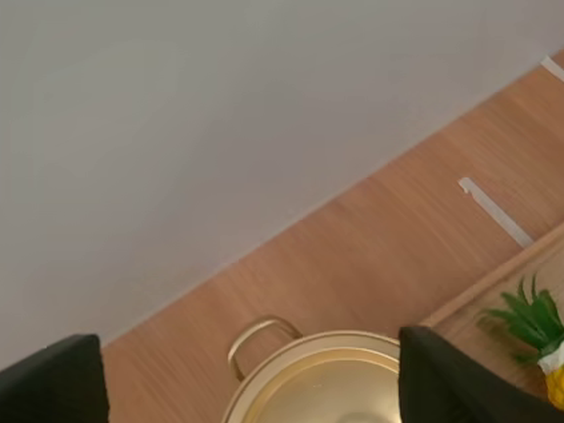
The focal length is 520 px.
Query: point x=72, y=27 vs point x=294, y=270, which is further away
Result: point x=294, y=270
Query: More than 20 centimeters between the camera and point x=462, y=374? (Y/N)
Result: N
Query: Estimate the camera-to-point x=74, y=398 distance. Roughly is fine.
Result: 11 centimeters
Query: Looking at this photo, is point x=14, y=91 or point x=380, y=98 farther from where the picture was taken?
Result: point x=380, y=98
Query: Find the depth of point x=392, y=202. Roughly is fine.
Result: 48 centimeters
